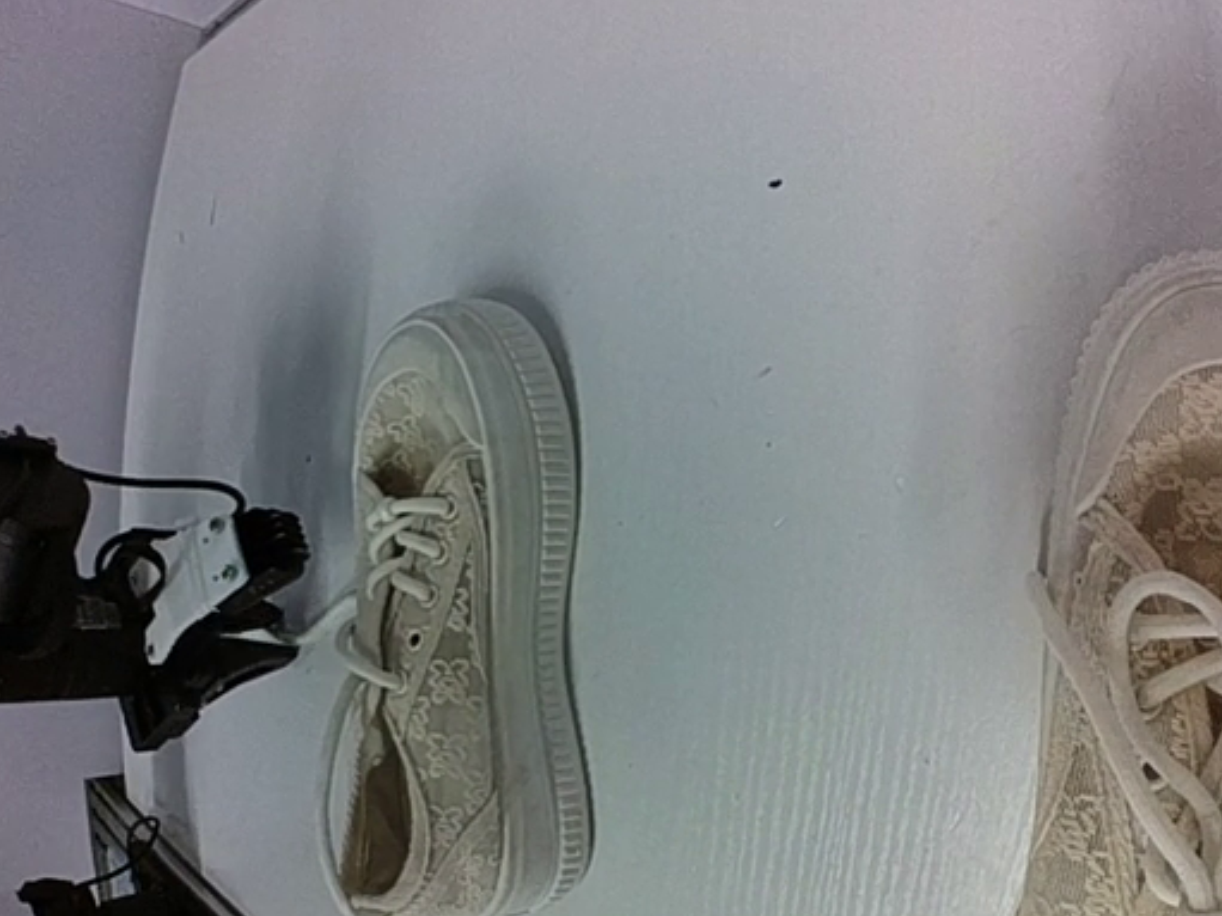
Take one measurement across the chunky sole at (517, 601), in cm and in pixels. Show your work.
Actual size ≈ 23.4 cm
Endpoints: (473, 300), (560, 894)
Size in pixels = √((560 - 473)² + (894 - 300)²) = 600 px
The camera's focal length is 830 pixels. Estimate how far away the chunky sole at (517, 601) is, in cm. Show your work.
Distance = focal length · actual size / size in pixels = 830 · 23.4 / 600 = 32.4 cm
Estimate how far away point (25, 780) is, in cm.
61.7
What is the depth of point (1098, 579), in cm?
16.1
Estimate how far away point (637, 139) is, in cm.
29.5
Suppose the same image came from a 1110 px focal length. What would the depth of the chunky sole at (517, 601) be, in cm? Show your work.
Distance = focal length · actual size / size in pixels = 1110 · 23.4 / 600 = 43.3 cm
